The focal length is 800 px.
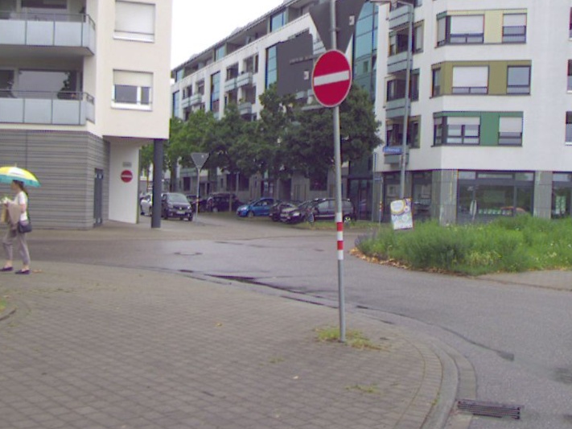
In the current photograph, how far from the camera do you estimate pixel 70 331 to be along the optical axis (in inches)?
315

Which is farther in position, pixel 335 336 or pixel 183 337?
pixel 335 336

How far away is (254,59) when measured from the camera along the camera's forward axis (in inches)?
3019

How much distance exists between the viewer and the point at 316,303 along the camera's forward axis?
11.9 metres

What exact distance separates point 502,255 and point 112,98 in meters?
19.3

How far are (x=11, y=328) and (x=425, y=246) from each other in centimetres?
1223

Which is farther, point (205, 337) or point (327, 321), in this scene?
point (327, 321)

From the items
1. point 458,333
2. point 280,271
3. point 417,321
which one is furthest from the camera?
point 280,271

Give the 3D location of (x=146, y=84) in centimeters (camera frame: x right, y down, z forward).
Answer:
(-584, -519, 3287)

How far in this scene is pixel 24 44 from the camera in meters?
28.7

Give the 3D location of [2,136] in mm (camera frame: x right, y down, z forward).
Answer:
(-10464, -2756, 28732)

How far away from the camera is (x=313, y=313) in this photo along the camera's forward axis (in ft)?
35.2

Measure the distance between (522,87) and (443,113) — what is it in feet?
22.1

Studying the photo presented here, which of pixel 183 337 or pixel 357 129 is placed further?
pixel 357 129

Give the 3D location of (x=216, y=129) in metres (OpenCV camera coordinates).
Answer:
(-5.67, -6.65, 64.55)

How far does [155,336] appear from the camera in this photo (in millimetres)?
8130

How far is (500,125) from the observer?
46.2m

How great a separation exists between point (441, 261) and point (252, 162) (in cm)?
3748

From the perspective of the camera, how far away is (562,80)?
149 ft

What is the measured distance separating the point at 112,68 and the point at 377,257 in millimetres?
16149

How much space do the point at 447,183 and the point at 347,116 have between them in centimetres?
710

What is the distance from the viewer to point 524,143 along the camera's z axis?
47.0 meters

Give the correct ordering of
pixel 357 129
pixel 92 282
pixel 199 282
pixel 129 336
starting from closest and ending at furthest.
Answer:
pixel 129 336 → pixel 92 282 → pixel 199 282 → pixel 357 129
